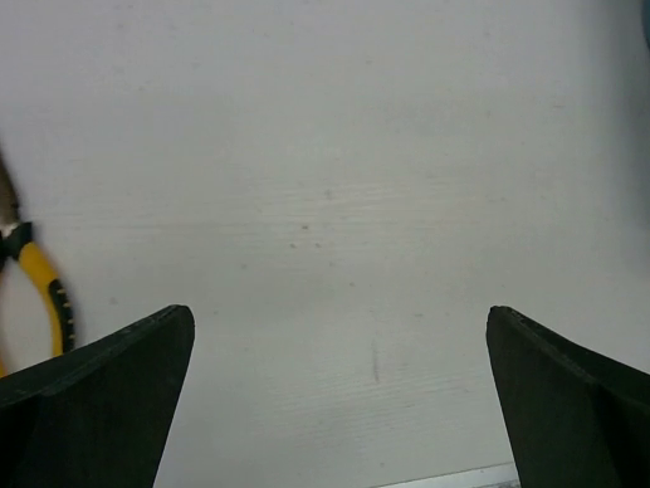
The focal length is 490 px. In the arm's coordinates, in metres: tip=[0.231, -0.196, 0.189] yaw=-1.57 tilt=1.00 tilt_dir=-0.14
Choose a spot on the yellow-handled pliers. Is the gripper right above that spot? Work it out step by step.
Yellow-handled pliers: pixel (4, 237)
Going straight down, the gripper lands at: (293, 317)
Error right in the image: about -0.176 m
Error up in the image: about 0.049 m
Image right, in the arm's axes = (cos(yaw), sin(yaw)) = (cos(-1.57), sin(-1.57)) = (0.001, -1.000)
Image up, in the arm's axes = (-sin(yaw), cos(yaw)) = (1.000, 0.001)
Move = error right * image right + error up * image up = -0.176 * (0.001, -1.000) + 0.049 * (1.000, 0.001) = (0.049, 0.176) m
Target = tip + move = (0.231, -0.196) + (0.049, 0.176) = (0.280, -0.020) m
Distance to move = sqrt(0.049^2 + 0.176^2) = 0.183 m
Lined up (within 0.02 m)? 0.183 >= 0.02, so no
